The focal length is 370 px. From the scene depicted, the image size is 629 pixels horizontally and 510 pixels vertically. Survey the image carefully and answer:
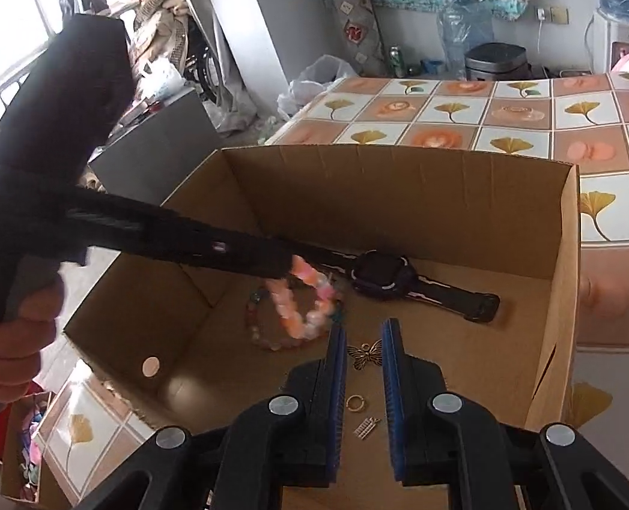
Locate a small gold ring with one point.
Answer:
[355, 402]

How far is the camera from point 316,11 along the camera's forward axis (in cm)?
161.3

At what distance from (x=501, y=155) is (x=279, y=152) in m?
0.175

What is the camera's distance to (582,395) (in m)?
0.178

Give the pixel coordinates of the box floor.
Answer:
(299, 305)

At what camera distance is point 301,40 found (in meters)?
1.601

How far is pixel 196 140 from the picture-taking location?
4.815ft

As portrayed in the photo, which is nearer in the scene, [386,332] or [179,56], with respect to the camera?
[386,332]

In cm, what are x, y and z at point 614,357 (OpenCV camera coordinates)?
(19.6, 7.2, 17.8)

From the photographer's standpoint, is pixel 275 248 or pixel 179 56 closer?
pixel 275 248

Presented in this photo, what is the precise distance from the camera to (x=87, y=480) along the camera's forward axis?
252mm

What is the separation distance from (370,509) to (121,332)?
0.226 meters

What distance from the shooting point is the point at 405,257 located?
0.971 feet

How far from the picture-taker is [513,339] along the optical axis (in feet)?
0.745

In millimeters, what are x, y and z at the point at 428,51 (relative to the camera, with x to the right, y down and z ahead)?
(577, -1078, 1671)

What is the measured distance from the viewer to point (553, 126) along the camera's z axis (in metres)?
0.372

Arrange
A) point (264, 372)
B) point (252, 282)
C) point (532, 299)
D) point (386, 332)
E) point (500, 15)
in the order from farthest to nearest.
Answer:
point (500, 15)
point (252, 282)
point (264, 372)
point (532, 299)
point (386, 332)

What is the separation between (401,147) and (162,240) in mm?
171

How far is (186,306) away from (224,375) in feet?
0.247
